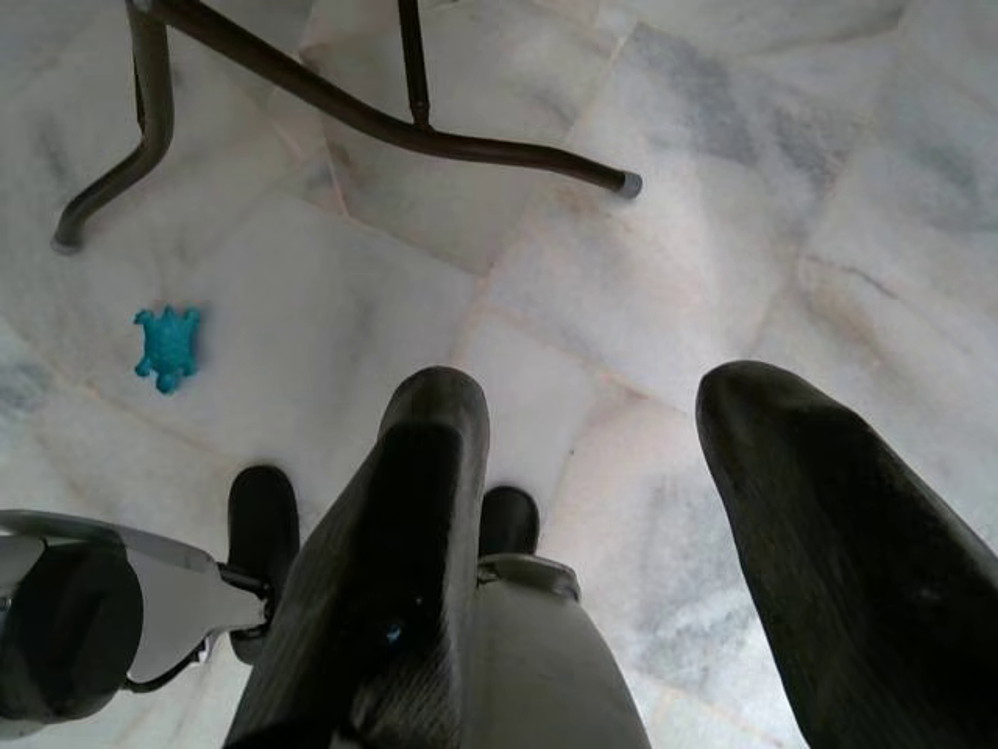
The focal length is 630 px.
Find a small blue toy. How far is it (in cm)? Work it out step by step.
Location: (167, 345)
Edges: (166, 306), (166, 394)
Size in pixels = 394 - 306 = 88 px
Physical size: about 9.1 cm
Distance = focal length * physical size / size in pixels = 630 * 9.1 / 88 = 65.1 cm
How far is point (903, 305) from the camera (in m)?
0.644
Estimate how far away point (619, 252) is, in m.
0.658
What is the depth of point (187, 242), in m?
0.676
